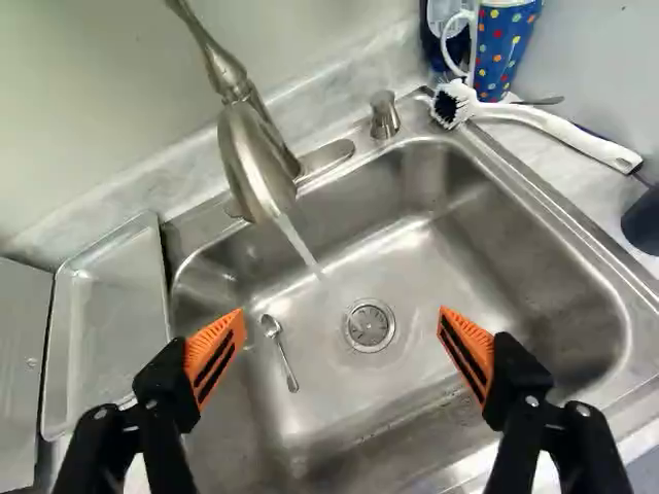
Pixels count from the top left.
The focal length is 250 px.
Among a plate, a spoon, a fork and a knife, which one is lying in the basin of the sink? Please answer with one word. Spoon
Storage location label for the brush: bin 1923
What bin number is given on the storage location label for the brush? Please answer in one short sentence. The label gives bin number 1923.
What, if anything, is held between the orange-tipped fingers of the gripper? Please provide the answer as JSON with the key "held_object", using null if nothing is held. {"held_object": null}
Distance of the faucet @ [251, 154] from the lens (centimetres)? Measured from the camera, the faucet @ [251, 154] is 19.1 cm away.
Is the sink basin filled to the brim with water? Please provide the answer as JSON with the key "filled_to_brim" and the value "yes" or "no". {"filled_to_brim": "no"}
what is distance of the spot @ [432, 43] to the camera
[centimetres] The camera is separated from the spot @ [432, 43] by 40.3 cm.
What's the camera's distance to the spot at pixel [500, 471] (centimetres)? From where the picture was taken, the spot at pixel [500, 471] is about 8.0 cm away.
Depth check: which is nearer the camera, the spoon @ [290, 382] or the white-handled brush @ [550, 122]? Looking at the spoon @ [290, 382] and the white-handled brush @ [550, 122], what sits nearer the lens is the white-handled brush.
